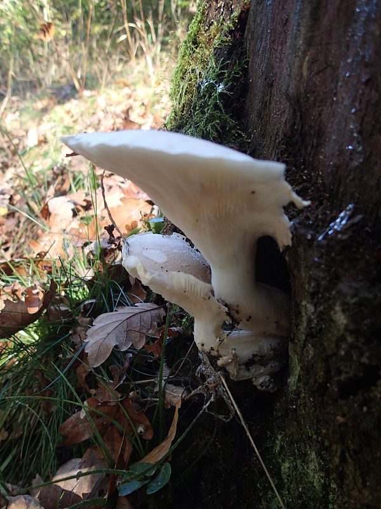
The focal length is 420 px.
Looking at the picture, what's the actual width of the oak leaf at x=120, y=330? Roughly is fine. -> 4 cm
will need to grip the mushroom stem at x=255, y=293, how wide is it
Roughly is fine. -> 3 cm
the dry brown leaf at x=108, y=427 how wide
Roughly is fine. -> 6 cm
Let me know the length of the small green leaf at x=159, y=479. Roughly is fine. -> 3 cm
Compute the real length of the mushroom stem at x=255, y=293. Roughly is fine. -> 7 cm
